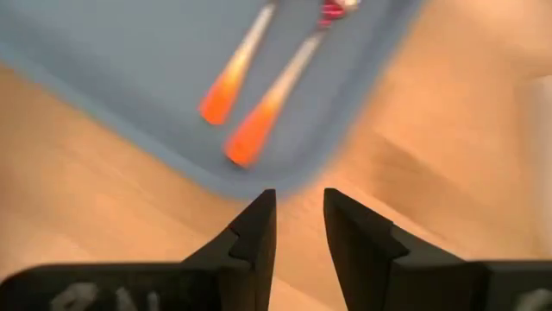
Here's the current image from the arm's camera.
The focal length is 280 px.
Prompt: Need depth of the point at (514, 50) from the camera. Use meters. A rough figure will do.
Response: The depth is 0.25 meters.

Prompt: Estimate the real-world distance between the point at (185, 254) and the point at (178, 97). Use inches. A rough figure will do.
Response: My estimate is 4 inches.

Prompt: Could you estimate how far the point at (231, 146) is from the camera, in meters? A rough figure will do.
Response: Somewhere near 0.20 meters.

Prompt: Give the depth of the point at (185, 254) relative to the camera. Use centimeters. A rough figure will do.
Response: That's 20 centimeters.

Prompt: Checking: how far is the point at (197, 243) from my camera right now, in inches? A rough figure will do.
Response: Its depth is about 8 inches.

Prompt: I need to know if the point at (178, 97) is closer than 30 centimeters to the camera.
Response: Yes

